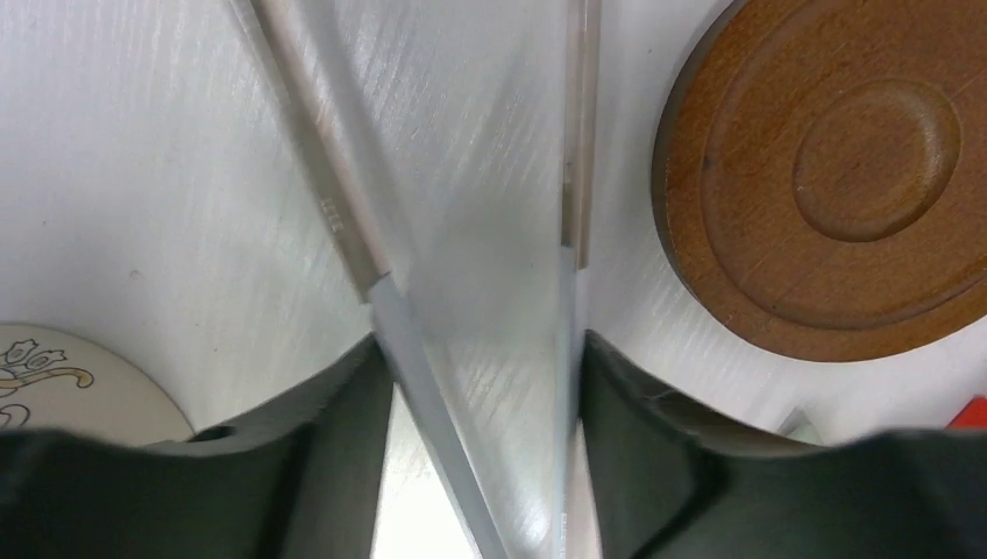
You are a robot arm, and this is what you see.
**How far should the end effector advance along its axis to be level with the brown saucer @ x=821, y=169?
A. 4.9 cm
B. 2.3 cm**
B

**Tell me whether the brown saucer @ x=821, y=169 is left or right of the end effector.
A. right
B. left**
A

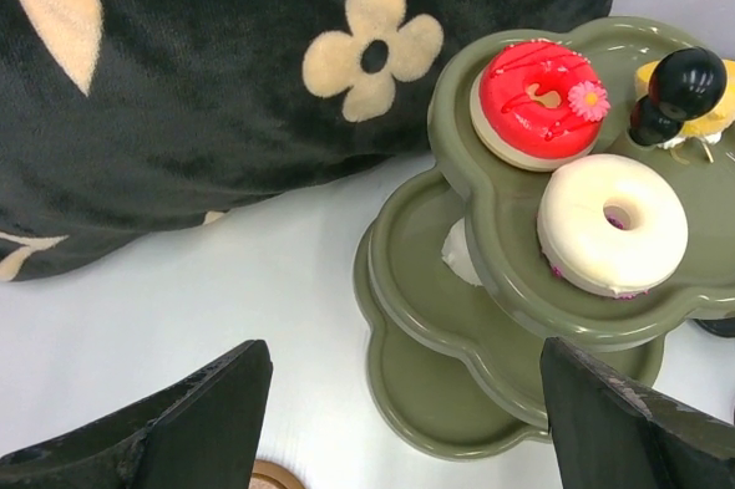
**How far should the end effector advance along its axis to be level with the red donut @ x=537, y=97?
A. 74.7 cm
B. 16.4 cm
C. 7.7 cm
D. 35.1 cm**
B

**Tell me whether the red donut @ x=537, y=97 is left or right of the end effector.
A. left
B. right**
B

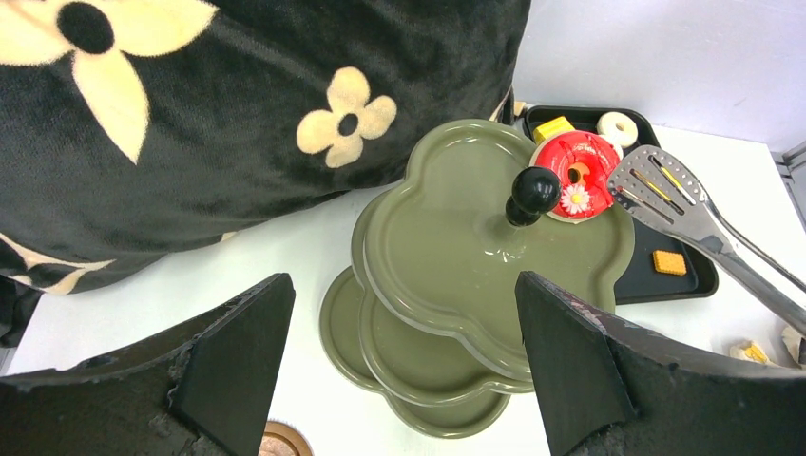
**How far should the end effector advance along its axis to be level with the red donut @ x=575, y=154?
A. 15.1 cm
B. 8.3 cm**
A

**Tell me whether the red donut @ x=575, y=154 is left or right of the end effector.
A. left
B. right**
B

